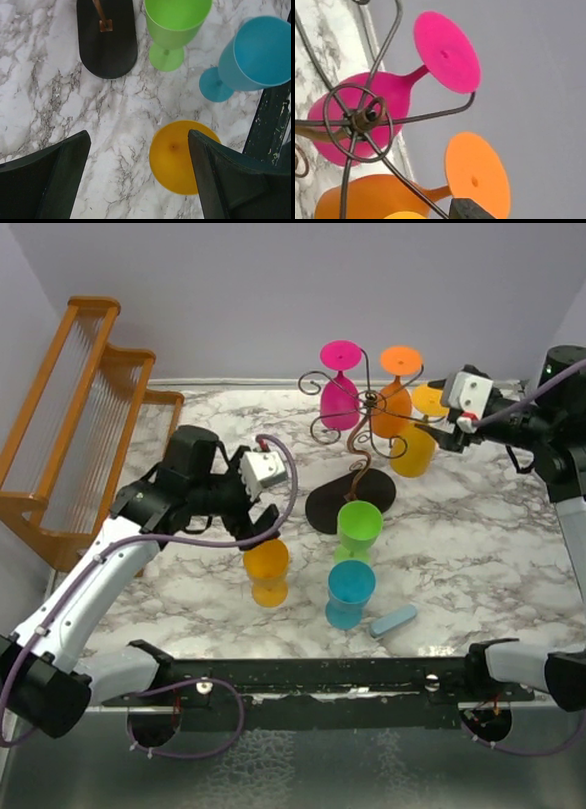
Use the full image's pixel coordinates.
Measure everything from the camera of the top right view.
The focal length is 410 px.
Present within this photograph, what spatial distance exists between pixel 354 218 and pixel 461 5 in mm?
450

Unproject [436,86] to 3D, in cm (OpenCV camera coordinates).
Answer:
(-0.8, -3.9, 73.1)

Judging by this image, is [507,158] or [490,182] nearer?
[490,182]

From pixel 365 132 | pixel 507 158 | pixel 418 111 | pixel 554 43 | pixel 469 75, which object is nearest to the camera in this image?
pixel 365 132

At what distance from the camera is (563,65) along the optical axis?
0.60 metres

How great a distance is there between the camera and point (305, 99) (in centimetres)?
63.6

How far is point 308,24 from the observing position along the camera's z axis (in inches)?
27.46

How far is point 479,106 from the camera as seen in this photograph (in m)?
0.68

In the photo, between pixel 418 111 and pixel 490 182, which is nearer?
pixel 490 182

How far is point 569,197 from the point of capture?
1.937 feet

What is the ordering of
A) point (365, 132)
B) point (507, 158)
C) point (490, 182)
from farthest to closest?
point (507, 158), point (490, 182), point (365, 132)

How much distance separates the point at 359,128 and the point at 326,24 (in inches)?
20.22

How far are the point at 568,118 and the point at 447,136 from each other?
0.21m

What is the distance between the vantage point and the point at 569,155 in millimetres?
591

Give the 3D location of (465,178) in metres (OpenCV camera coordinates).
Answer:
(0.018, 0.051, 0.303)

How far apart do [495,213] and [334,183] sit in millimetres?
373

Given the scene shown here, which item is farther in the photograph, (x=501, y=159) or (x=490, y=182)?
(x=501, y=159)

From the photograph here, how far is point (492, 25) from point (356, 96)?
1.352ft

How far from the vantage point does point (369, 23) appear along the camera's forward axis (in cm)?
81.6

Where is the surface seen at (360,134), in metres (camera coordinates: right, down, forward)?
(-0.054, 0.017, 0.272)

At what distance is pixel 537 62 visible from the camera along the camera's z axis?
2.033 ft

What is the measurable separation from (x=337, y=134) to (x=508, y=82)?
1.371 feet

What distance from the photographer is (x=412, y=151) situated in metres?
0.77
